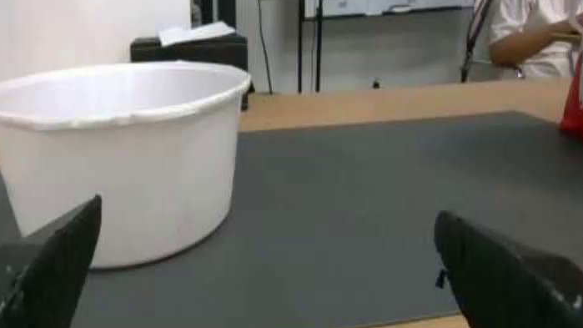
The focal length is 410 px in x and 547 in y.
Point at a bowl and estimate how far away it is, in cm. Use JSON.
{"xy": [114, 149], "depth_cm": 26.7}
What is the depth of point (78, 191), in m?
0.276
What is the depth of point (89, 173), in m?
0.271
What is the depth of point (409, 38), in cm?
306.9
